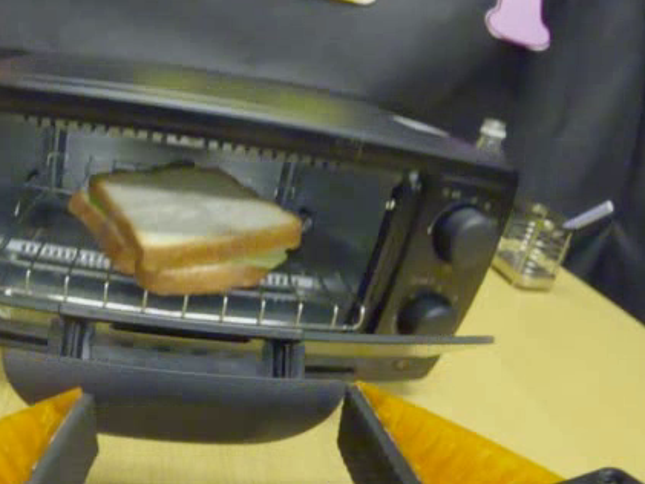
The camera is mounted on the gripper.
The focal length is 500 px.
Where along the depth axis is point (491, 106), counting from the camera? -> 840 millimetres
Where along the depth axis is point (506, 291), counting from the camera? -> 557 millimetres
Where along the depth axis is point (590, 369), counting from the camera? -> 416 millimetres
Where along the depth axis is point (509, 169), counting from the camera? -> 257 millimetres
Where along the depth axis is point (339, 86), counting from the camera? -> 739 millimetres
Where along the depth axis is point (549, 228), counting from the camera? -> 587 millimetres
